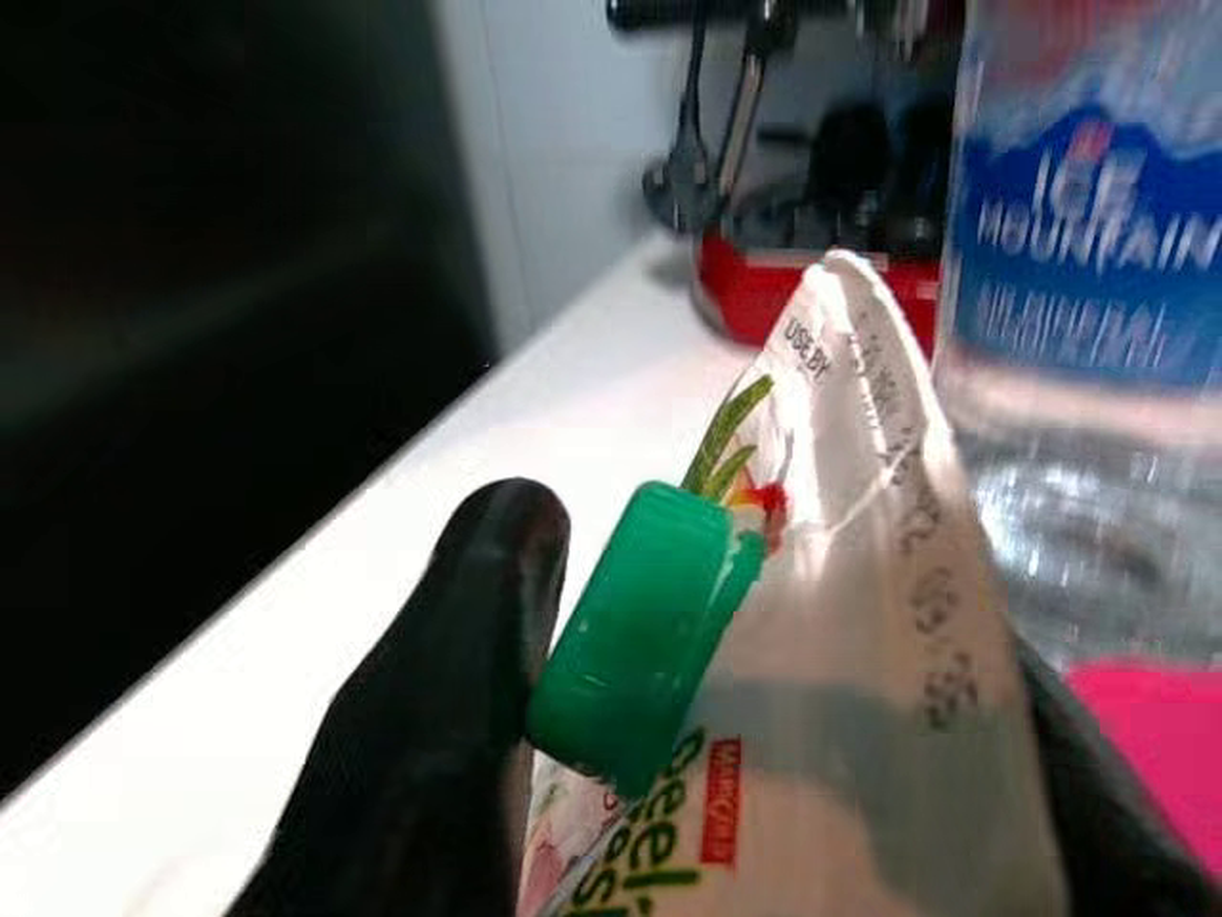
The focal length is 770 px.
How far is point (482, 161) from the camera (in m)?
0.57
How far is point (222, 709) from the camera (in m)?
0.20
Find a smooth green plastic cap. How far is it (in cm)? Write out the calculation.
Pixel: (638, 642)
Opposite edges: (579, 771), (708, 499)
Span in the image = sqrt((708 - 579)^2 + (771 - 499)^2) = 301 px
True span ≈ 3.2 cm
Depth = focal length * true span / span in the image = 770 * 3.2 / 301 = 8.2 cm
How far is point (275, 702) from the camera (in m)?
0.20
